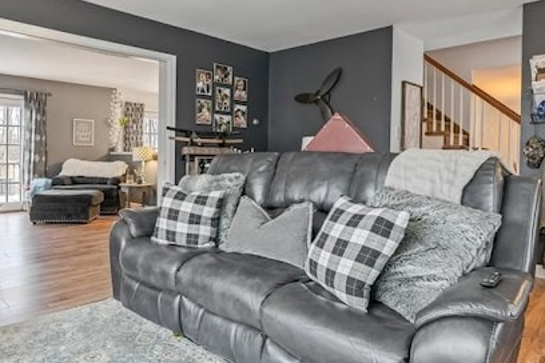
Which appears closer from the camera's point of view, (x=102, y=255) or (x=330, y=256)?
(x=330, y=256)

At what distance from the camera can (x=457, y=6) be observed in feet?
12.8

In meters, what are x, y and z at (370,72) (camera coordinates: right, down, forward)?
(1.10, -1.26, 4.81)

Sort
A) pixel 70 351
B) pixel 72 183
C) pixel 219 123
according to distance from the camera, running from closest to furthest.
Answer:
pixel 70 351
pixel 219 123
pixel 72 183

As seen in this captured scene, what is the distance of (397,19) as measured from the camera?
4.32 meters

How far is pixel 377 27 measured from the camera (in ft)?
15.2

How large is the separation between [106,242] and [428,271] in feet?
13.1

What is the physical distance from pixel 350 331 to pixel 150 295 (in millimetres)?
1332

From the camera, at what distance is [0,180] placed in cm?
664

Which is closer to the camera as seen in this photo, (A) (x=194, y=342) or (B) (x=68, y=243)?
(A) (x=194, y=342)

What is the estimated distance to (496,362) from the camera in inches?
51.3

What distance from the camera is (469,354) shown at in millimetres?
1258

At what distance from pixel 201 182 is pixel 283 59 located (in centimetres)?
338

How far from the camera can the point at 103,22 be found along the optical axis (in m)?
3.67

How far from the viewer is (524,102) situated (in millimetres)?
4070

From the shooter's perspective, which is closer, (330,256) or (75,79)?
(330,256)

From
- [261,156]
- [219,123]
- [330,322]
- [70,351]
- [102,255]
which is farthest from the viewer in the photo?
[219,123]

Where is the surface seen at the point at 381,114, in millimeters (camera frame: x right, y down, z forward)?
(1208, -779, 4787)

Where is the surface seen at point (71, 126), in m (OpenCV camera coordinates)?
(-3.87, -1.07, 7.35)

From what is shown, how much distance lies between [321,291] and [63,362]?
132 centimetres

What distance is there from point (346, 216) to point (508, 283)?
0.61 metres

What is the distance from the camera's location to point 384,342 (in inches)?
56.5

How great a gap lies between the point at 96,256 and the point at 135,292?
1.78 m
